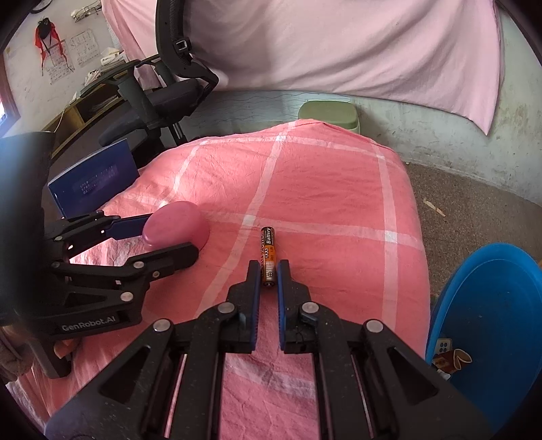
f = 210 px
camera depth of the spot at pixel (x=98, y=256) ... 6.1 in
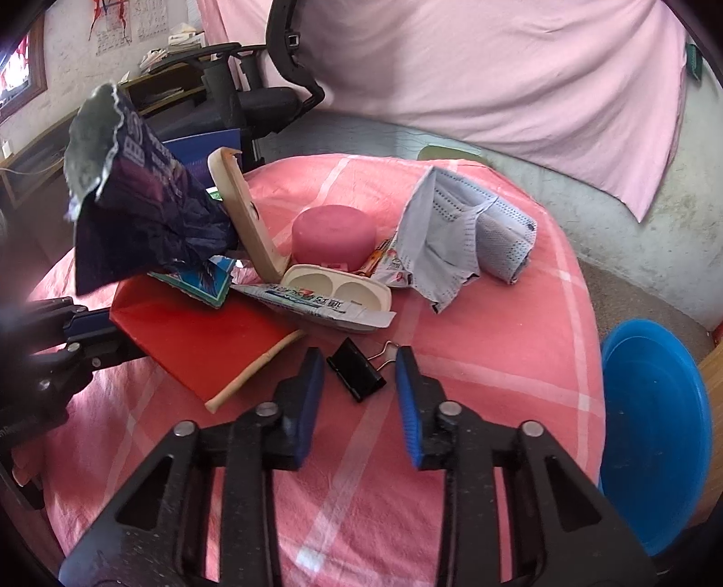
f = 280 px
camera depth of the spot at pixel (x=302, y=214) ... 7.0 in
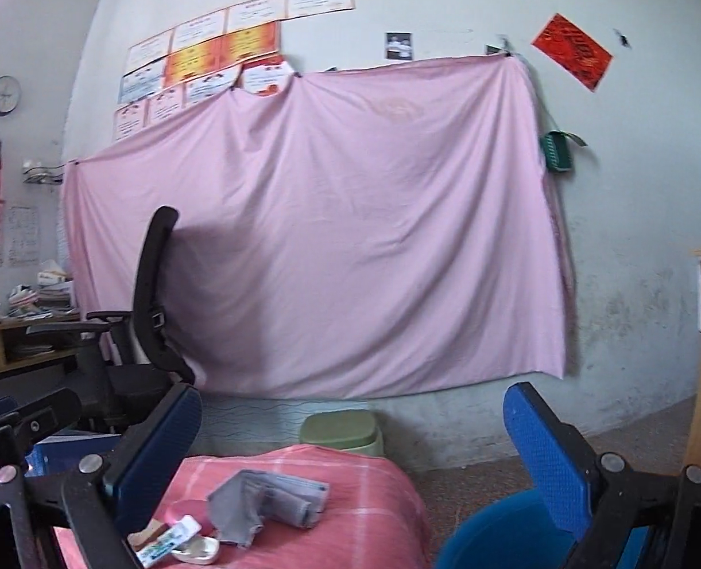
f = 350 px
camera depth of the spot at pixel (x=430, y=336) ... 41.4 in
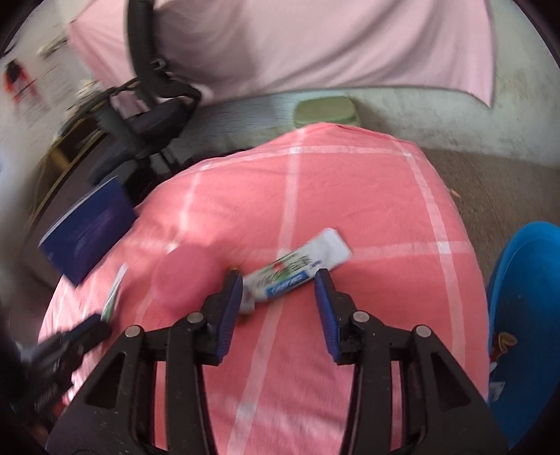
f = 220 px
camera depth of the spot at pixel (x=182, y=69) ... 27.6 in
